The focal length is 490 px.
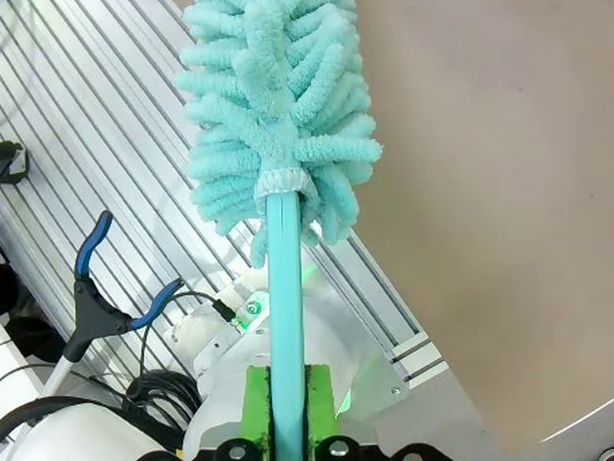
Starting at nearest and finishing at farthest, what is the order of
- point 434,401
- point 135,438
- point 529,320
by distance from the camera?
point 135,438, point 529,320, point 434,401

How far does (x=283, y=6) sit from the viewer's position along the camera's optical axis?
0.134 metres

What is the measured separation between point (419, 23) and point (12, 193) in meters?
0.622

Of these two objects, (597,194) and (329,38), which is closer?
(329,38)

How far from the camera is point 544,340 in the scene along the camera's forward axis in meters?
0.382

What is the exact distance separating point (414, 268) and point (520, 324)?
0.106 m

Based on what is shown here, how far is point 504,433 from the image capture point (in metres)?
0.409

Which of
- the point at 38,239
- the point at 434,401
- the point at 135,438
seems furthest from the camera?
the point at 434,401

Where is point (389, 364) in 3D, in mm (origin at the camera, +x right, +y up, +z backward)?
(102, -160, -566)

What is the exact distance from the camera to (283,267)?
0.426 ft

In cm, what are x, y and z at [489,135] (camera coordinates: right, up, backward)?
(14.4, 7.4, -35.9)

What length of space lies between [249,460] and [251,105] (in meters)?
0.092

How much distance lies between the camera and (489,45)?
0.343m

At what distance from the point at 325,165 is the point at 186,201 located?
46.9 centimetres

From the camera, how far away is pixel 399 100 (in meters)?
0.370

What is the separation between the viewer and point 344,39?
13.8 cm

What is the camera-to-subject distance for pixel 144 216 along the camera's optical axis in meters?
0.601

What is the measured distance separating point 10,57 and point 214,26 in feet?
2.122

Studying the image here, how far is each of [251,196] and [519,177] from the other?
0.287 m

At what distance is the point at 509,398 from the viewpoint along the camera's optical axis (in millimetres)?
400

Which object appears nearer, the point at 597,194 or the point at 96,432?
the point at 96,432

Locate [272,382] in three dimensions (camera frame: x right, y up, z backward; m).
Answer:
(-0.009, -0.040, -0.124)

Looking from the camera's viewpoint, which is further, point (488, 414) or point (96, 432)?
point (488, 414)
